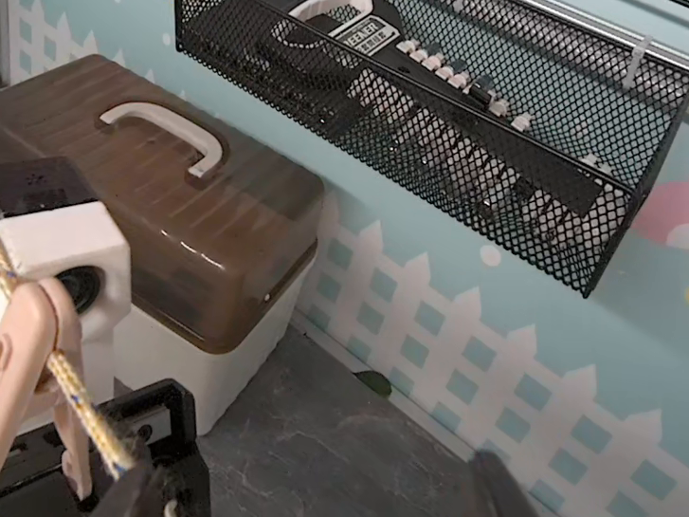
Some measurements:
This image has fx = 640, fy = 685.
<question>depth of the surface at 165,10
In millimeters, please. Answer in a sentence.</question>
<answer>In this image, the depth of the surface at 165,10 is roughly 740 mm.</answer>
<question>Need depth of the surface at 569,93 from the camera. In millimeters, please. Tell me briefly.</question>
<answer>The depth of the surface at 569,93 is 495 mm.</answer>
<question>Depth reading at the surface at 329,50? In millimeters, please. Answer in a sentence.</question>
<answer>Seen from the camera, the surface at 329,50 lies at a depth of 457 mm.</answer>
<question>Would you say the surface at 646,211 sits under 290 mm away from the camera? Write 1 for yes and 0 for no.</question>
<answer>0</answer>
